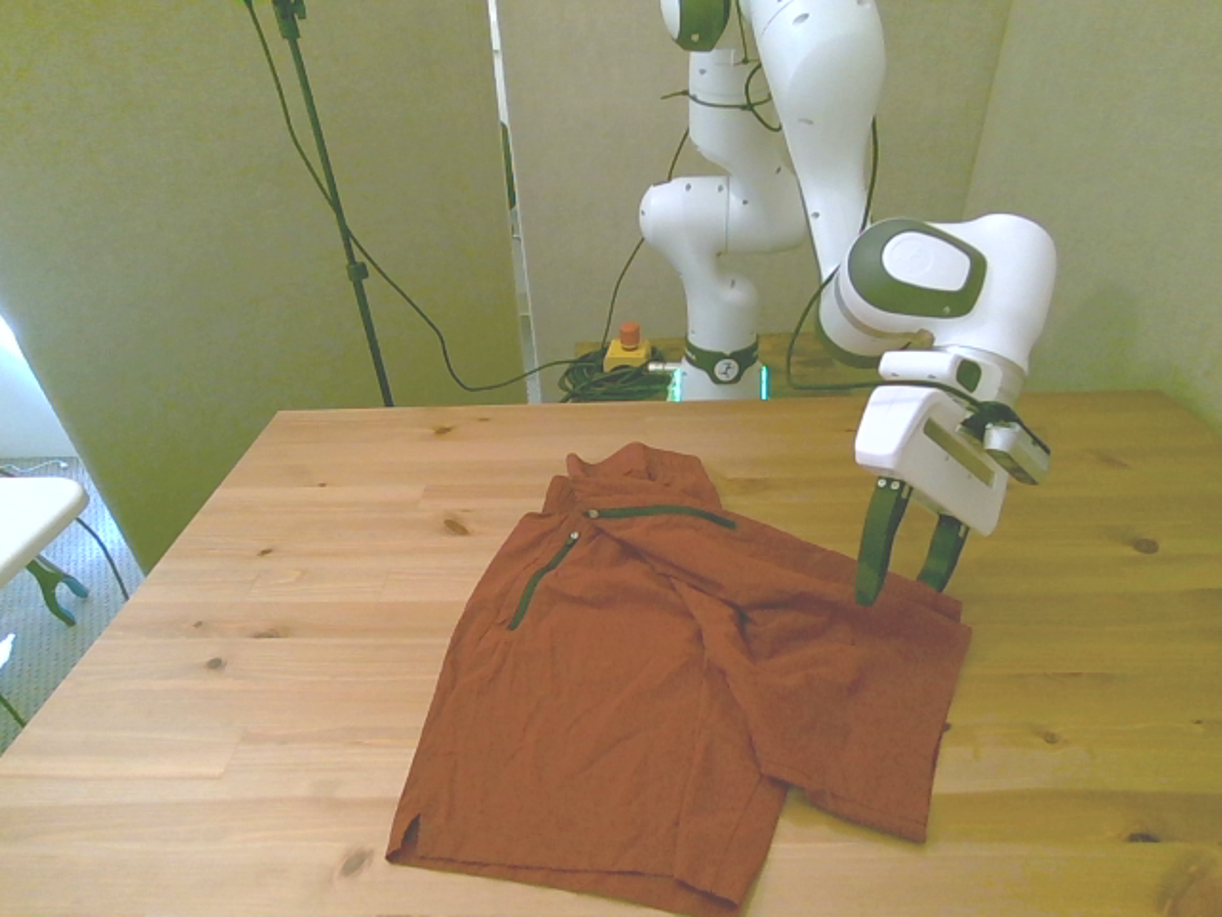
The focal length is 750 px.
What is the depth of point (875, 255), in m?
0.618
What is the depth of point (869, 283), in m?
0.618
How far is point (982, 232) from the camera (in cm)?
62.7
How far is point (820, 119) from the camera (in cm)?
69.8
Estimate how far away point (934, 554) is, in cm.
65.3
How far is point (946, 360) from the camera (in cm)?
56.9
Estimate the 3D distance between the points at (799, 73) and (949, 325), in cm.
26.7
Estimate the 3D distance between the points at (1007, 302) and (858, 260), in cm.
12.2
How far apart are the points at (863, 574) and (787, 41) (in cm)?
47.6
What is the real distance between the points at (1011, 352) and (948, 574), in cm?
19.2
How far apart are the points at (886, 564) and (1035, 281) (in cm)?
26.3
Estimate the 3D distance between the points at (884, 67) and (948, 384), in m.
0.311
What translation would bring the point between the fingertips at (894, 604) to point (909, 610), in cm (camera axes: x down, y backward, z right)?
1.1, -3.0, 2.5
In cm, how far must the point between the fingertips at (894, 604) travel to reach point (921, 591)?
4.5
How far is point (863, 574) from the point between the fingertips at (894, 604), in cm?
5.1
